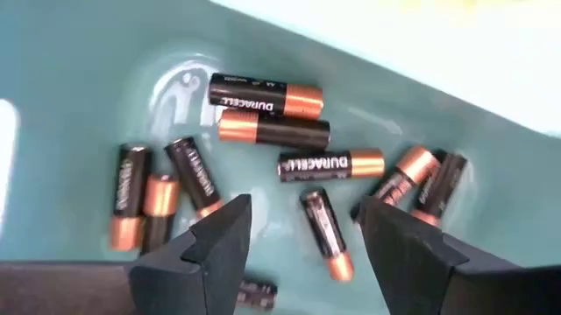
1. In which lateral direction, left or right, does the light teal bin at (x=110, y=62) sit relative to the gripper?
Left
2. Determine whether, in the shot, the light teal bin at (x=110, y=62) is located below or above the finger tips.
Above
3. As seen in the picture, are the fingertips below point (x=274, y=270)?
No
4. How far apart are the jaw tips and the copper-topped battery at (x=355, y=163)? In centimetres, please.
3.1 centimeters
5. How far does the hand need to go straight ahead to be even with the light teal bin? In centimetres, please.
1.1 centimeters
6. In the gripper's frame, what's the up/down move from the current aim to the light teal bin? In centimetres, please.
5.4 centimeters up
